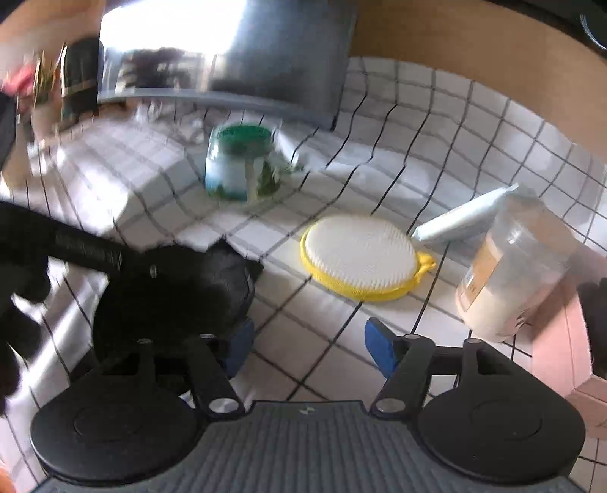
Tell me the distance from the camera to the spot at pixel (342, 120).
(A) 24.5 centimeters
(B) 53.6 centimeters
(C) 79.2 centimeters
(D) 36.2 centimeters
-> (D) 36.2 centimeters
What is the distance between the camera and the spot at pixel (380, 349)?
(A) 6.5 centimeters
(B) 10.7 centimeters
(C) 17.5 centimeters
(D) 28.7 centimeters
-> (B) 10.7 centimeters
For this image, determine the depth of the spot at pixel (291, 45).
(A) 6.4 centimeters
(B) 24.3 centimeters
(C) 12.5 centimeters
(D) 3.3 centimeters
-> (B) 24.3 centimeters
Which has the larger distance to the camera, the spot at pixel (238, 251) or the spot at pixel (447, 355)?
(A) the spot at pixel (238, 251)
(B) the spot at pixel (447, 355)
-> (A) the spot at pixel (238, 251)
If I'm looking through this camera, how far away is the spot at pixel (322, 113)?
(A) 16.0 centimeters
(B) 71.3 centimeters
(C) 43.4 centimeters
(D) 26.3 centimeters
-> (D) 26.3 centimeters
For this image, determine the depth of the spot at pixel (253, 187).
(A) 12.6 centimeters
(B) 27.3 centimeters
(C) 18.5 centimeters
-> (B) 27.3 centimeters
